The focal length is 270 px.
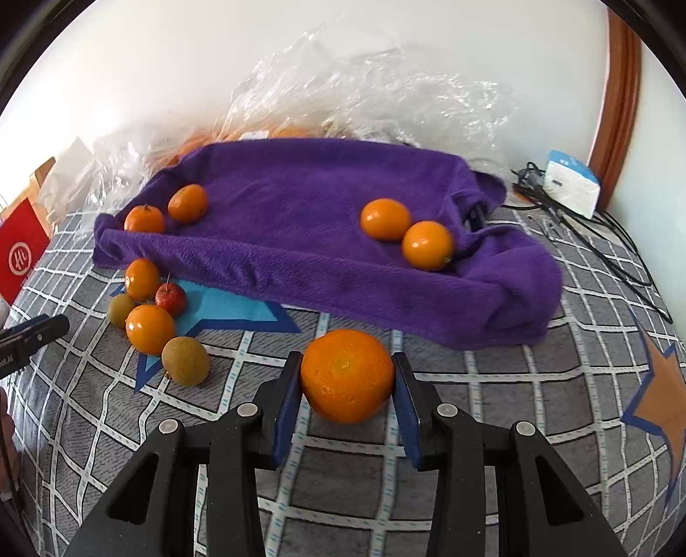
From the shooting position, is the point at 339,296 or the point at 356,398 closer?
the point at 356,398

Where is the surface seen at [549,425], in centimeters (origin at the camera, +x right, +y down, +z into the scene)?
(11.4, 7.9, 9.7)

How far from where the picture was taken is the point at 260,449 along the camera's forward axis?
0.205 feet

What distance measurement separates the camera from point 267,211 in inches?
9.06

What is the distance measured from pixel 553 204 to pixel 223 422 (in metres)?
0.399

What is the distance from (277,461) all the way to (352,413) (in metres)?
0.038

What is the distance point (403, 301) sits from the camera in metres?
0.136

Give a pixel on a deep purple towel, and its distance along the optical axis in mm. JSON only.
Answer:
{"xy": [299, 239], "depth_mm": 202}

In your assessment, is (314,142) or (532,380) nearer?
(532,380)

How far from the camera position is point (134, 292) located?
0.495ft

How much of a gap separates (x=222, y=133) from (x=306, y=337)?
37.6cm

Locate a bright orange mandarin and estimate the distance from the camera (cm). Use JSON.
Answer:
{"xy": [347, 376], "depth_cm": 9.4}

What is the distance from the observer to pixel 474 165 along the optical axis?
1.027 ft

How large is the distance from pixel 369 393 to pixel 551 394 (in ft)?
0.375

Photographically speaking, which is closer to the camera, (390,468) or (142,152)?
(390,468)

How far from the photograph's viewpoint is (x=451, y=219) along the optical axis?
17.4 centimetres

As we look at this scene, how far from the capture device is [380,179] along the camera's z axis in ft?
0.892

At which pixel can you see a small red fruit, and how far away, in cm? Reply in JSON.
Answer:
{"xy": [171, 298], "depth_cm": 14.8}

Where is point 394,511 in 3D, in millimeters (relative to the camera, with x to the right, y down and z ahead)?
(22, 98, 80)

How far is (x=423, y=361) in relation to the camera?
0.133 meters
